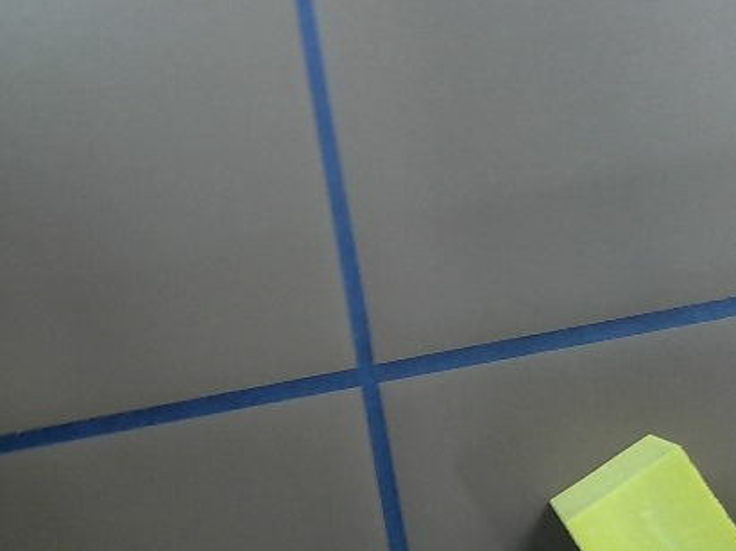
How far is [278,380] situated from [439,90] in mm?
180

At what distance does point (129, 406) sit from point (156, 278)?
70 mm

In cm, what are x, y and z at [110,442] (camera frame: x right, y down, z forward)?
(-13.7, 8.9, 45.0)

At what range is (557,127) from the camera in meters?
0.45

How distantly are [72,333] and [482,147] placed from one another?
24.4 cm

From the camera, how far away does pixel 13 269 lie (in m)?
0.47

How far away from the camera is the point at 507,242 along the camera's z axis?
0.44 meters

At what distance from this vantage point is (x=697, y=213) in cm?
43.5

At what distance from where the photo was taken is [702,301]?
0.43 metres

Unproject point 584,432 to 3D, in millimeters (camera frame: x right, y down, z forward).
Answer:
(112, 81, 428)

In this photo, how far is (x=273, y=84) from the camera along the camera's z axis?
0.46m

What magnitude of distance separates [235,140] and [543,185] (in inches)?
6.71

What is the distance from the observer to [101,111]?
18.53 inches

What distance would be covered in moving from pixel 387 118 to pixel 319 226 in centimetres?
7.0

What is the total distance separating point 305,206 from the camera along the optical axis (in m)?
0.46

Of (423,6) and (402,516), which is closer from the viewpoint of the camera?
(402,516)

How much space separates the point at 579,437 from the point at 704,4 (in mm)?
245

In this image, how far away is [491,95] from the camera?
17.79 inches

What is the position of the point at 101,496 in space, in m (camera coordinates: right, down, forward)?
(-0.140, 0.117, 0.448)
